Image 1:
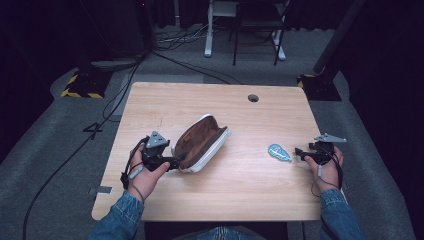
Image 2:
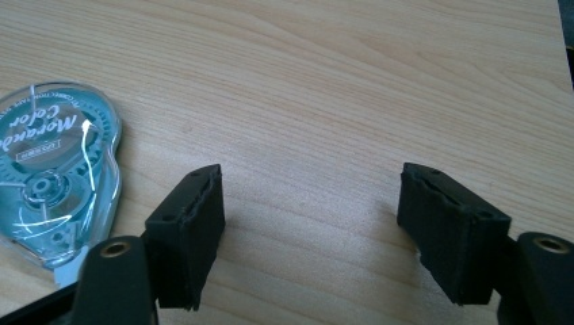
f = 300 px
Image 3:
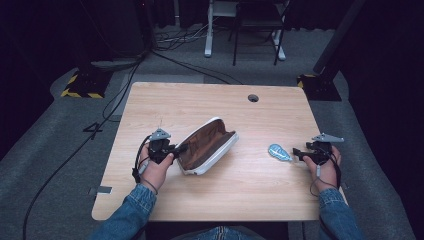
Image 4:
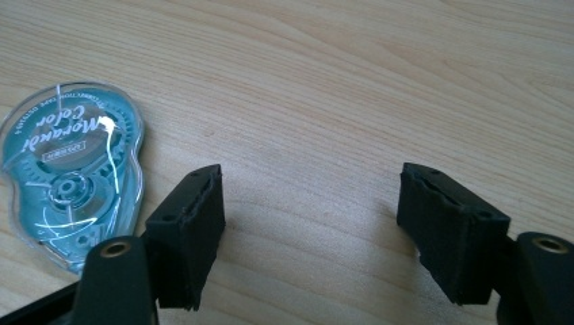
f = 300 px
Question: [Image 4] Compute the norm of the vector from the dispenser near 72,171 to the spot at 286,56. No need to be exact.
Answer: 0.11 m.

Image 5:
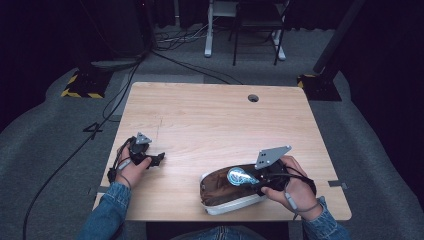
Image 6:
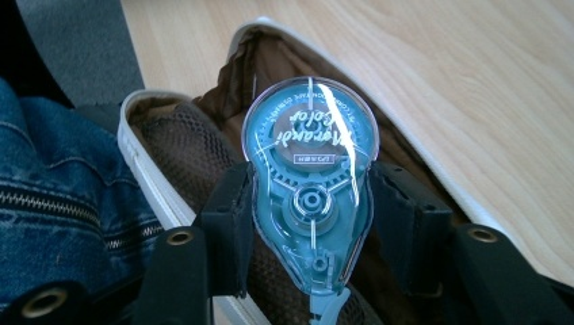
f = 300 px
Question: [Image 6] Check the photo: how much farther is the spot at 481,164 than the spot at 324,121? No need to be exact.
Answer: 0.15 m.

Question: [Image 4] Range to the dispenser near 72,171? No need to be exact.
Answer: 0.10 m.

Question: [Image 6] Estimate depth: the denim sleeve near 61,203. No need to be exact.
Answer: 0.17 m.

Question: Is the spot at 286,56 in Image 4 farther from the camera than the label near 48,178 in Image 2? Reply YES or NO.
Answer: YES.

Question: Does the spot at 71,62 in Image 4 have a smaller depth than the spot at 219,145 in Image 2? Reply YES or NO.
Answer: NO.

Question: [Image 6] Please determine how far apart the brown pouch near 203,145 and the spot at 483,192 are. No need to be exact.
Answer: 0.21 m.

